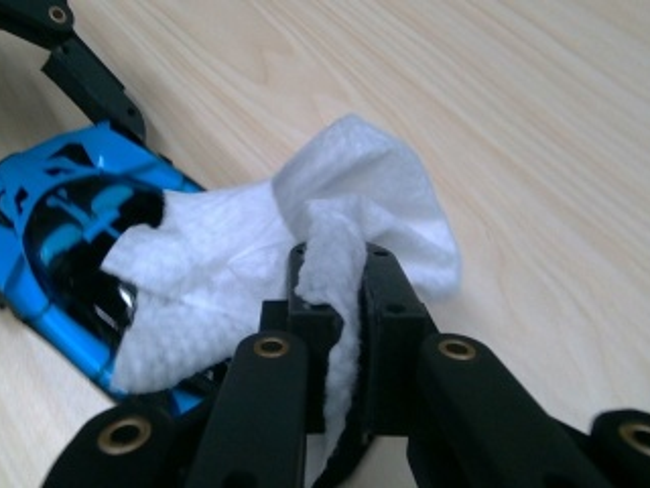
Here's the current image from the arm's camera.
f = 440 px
Q1. Distance from pixel [76, 159] to the white wipe at [271, 265]? A rough figure will do. Tell me briefly.
A1. Roughly 9 cm in a straight line.

Q2. How much farther from the viewer is pixel [486, 53] than pixel [122, 367]? A rough figure will do. Answer in a sentence.
A2. Pixel [486, 53] is 13 cm farther back.

Q3. depth check: the white wipe at [271, 265] beyond pixel [76, 159]? Return a boolean.
A3. false

Q4. I'm trying to tell which is farther from the camera, pixel [362, 362] or pixel [51, 320]. Tell me briefly.
A4. Pixel [51, 320], I'd say.

Q5. Compute the depth of pixel [33, 245] in camera coordinates. A rough figure will do. Tell me briefly.
A5. Estimated at 12 cm.

Q6. Report the depth value at pixel [143, 273]. A rough figure will do. Tell me briefly.
A6. 9 cm from the camera.

